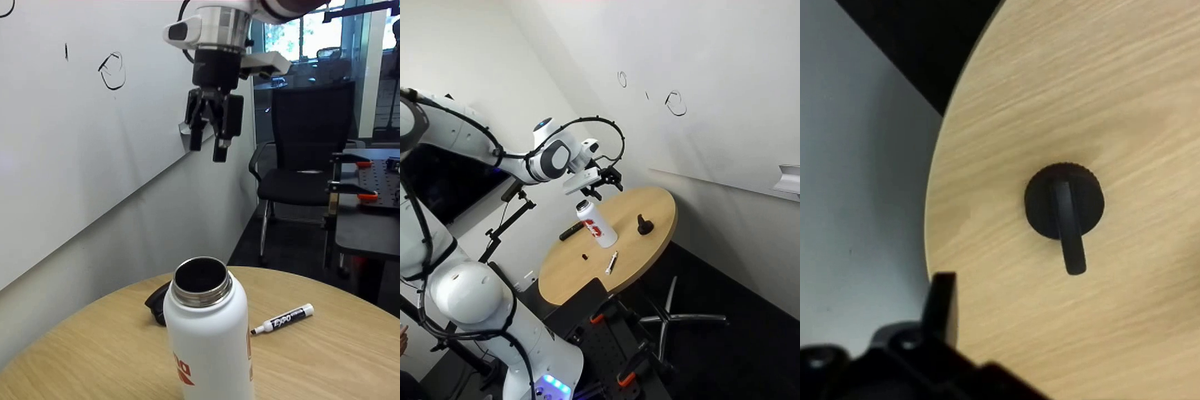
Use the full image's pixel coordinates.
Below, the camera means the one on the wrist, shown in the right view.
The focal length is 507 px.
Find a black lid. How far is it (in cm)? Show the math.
Pixel: (1044, 206)
Edge pixels: (1043, 235), (1101, 189)
Apparent span = √((1101 − 1043)² + (235 − 189)²) = 74 px
Real span ≈ 6.5 cm
Distance = focal length × real span / apparent span = 507 × 6.5 / 74 = 44.5 cm
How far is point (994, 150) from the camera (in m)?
0.426
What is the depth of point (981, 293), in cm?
51.6
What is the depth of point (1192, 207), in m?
0.460
